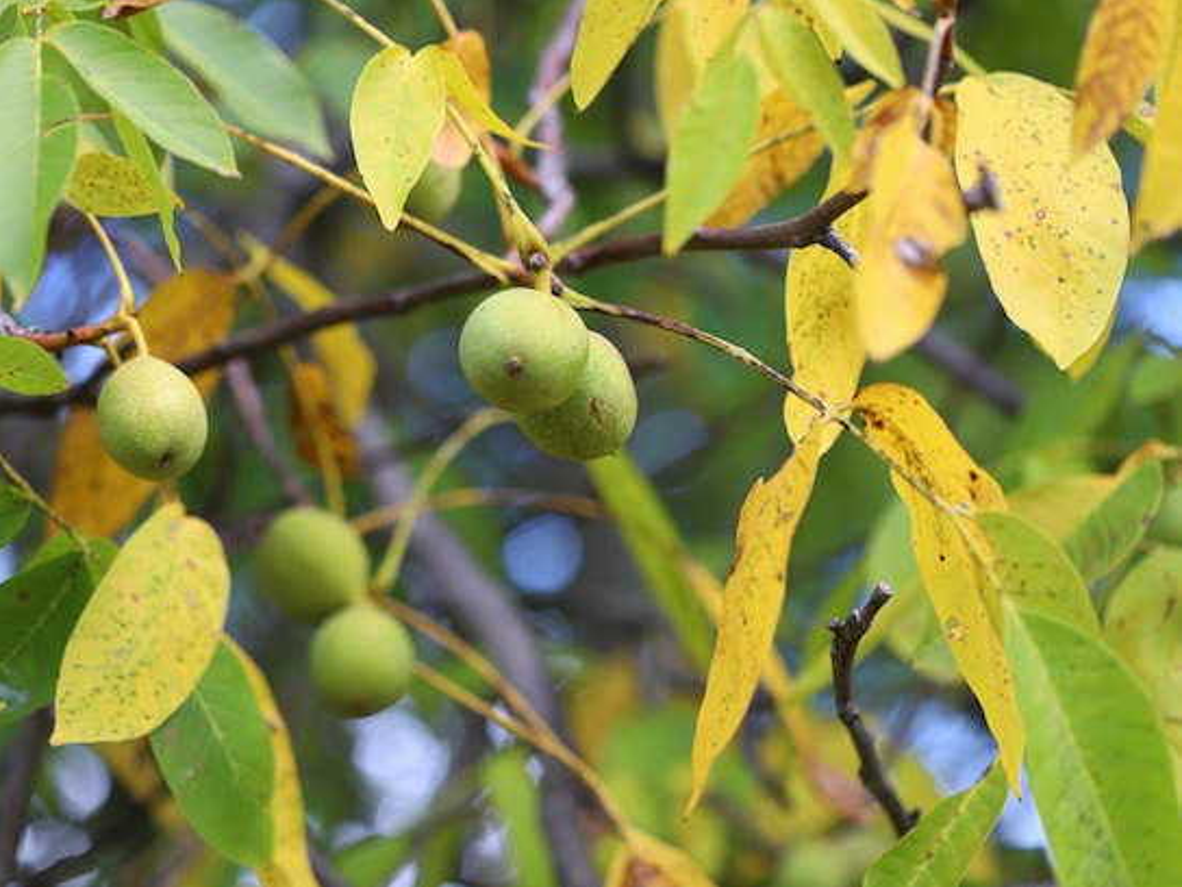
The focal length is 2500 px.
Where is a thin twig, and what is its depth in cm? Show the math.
Position in the image: (852, 714)
Edge pixels: (848, 614), (900, 835)
Apparent size = √((900 - 848)² + (835 - 614)²) = 227 px
True size ≈ 9.1 cm
Depth = focal length × true size / apparent size = 2500 × 9.1 / 227 = 100.2 cm
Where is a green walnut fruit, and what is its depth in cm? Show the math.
Position in the image: (522, 348)
Edge pixels: (459, 342), (585, 355)
Apparent size = √((585 - 459)² + (355 - 342)²) = 127 px
True size ≈ 4.4 cm
Depth = focal length × true size / apparent size = 2500 × 4.4 / 127 = 86.6 cm
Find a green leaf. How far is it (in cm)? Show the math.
Position in the image: (14, 157)
Edge pixels: (16, 38), (16, 301)
Apparent size = 301 - 38 = 263 px
True size ≈ 8.2 cm
Depth = focal length × true size / apparent size = 2500 × 8.2 / 263 = 77.9 cm
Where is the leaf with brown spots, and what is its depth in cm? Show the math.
Position in the image: (144, 631)
Edge pixels: (85, 740), (203, 520)
Apparent size = √((203 - 85)² + (740 - 520)²) = 250 px
True size ≈ 9.1 cm
Depth = focal length × true size / apparent size = 2500 × 9.1 / 250 = 91.0 cm
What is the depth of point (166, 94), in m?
0.852
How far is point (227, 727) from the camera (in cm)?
98.7
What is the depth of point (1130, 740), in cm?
78.9
